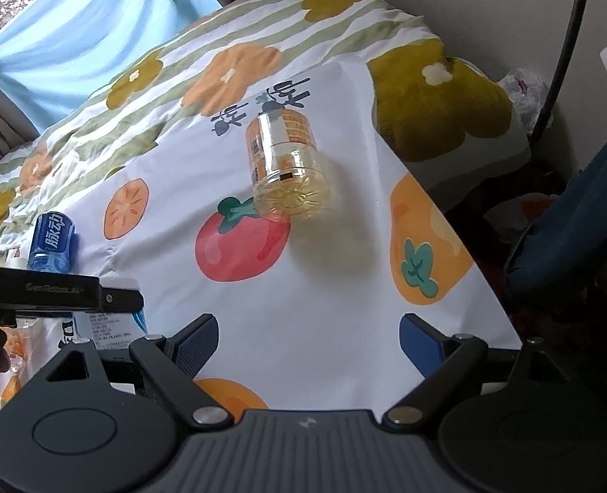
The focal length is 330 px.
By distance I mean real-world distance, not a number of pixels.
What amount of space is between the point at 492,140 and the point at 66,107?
1864mm

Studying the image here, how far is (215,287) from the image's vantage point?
0.919 feet

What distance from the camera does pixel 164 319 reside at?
0.936ft

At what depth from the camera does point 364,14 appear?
0.62m

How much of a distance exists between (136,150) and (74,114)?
0.60 metres

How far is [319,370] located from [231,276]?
0.11 metres

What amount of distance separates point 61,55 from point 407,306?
179.5 centimetres

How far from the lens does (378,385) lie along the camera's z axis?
202mm

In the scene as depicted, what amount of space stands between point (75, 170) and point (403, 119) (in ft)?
3.28

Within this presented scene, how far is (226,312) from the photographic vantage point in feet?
0.88

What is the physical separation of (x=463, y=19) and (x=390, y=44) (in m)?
0.31

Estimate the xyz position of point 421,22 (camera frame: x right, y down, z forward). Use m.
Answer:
(0.249, -0.475, 0.552)

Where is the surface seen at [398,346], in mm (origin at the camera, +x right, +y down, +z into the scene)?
(62, 65, 204)

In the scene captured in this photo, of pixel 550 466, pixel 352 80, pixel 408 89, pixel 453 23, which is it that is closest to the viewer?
pixel 550 466

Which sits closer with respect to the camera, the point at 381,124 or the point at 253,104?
the point at 253,104

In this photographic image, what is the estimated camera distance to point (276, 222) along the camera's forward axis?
28.6 cm

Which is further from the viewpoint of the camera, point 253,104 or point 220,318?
point 253,104

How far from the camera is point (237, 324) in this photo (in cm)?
25.8

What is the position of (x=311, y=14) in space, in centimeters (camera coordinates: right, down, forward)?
(2.2, -63.9, 75.4)

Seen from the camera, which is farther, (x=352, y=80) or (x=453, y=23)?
(x=453, y=23)

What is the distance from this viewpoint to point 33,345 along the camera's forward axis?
0.35m

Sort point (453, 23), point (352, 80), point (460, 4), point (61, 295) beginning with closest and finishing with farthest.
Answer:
1. point (61, 295)
2. point (352, 80)
3. point (460, 4)
4. point (453, 23)

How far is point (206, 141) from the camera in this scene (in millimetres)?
371
